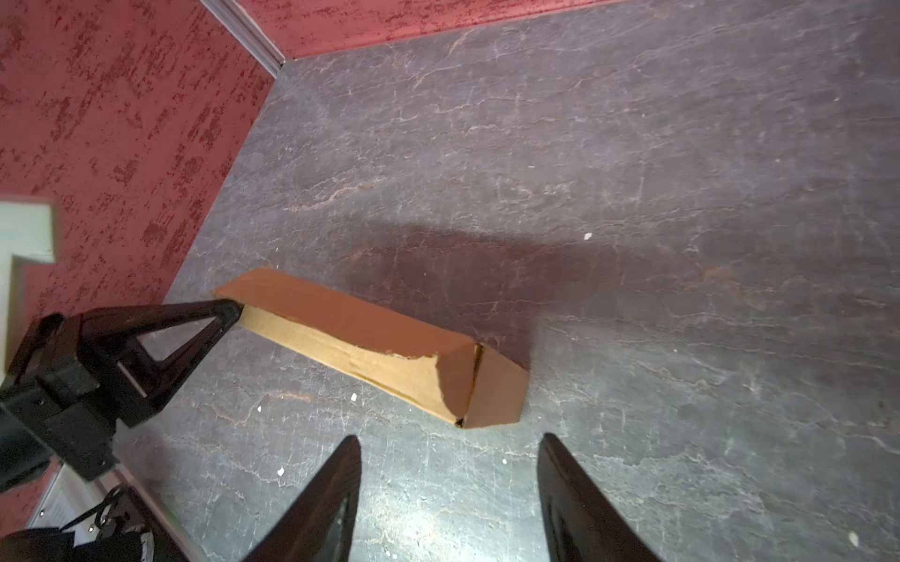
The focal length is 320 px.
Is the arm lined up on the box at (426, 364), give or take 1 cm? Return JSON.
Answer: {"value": false}
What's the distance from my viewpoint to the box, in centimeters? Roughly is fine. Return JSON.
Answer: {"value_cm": 15}
